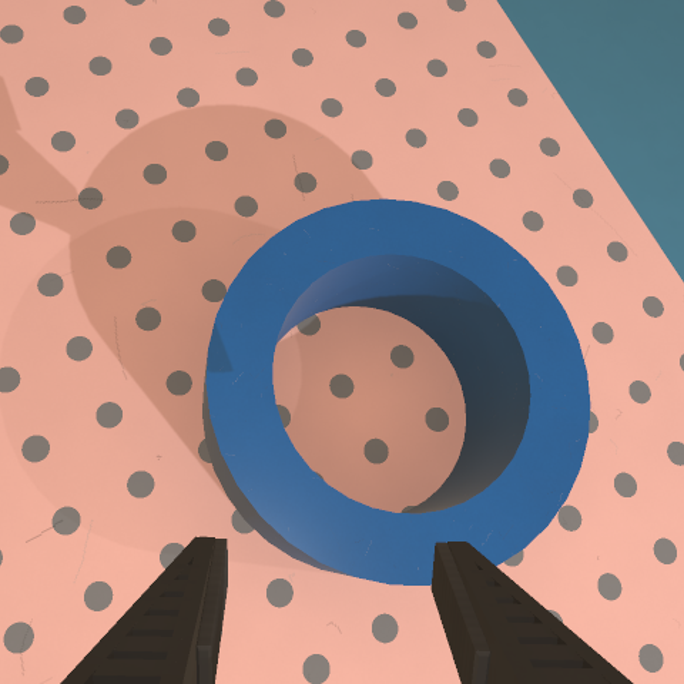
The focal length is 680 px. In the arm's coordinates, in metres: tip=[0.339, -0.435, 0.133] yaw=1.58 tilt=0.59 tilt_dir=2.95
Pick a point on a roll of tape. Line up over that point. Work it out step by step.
Roll of tape: pixel (483, 345)
Spot straight below the gripper: (274, 554)
Offset right in the image ~ 0.065 m
Offset up in the image ~ 0.067 m
Image right, in the arm's axes = (cos(yaw), sin(yaw)) = (cos(1.58), sin(1.58)) = (-0.009, 1.000)
Image up, in the arm's axes = (-sin(yaw), cos(yaw)) = (-1.000, -0.009)
Move = offset right * image right + offset up * image up = 0.065 * (-0.009, 1.000) + 0.067 * (-1.000, -0.009) = (-0.068, 0.064) m
Target = tip + move = (0.339, -0.435) + (-0.068, 0.064) = (0.271, -0.371) m
Length of the move = sqrt((-0.068)**2 + 0.064**2) = 0.093 m
Already lined up (within 0.02 m)? 0.093 >= 0.02, so no
